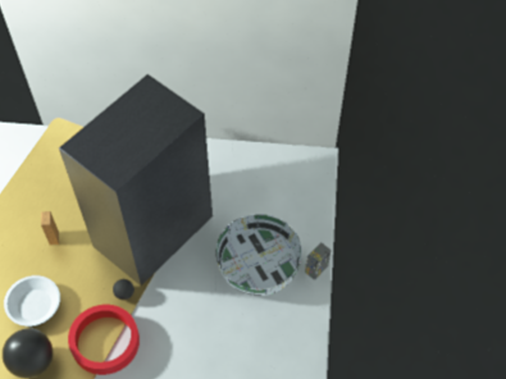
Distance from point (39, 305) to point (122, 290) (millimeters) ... 124
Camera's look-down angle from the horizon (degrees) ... 57
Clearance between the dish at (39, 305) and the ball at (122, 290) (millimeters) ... 74
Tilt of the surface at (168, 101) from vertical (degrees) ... 90
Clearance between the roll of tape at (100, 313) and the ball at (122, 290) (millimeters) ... 15
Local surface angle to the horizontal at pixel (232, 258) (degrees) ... 0
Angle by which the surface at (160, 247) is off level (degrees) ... 90
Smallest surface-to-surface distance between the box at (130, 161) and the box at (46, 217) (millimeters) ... 52
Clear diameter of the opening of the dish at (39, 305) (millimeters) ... 71
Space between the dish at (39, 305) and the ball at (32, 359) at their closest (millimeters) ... 15
